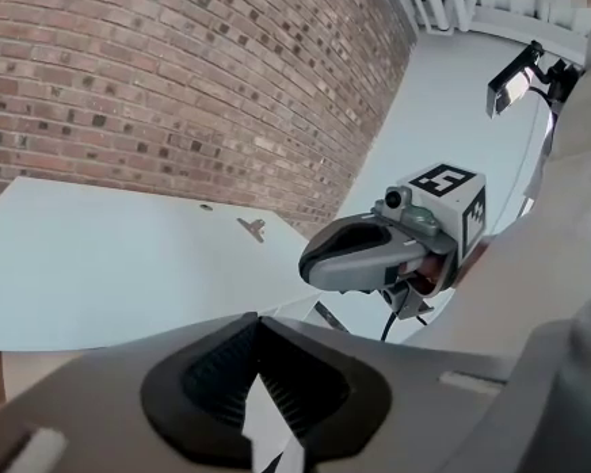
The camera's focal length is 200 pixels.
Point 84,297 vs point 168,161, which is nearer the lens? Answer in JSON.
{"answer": "point 84,297"}

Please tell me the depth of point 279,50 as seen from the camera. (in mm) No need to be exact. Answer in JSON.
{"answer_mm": 694}

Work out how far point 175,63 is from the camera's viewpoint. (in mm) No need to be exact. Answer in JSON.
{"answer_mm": 480}

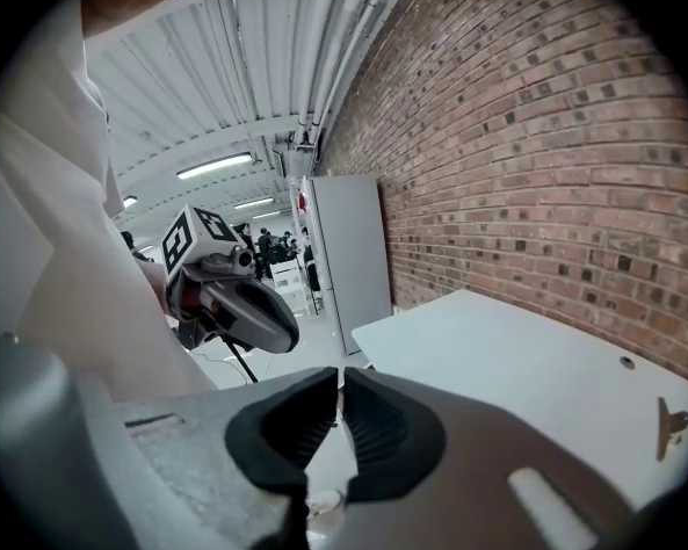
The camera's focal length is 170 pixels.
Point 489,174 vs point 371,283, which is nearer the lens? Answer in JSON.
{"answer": "point 489,174"}

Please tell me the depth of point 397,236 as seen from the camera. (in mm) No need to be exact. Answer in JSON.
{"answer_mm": 1328}

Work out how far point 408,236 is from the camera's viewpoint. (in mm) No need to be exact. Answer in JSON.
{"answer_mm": 1182}

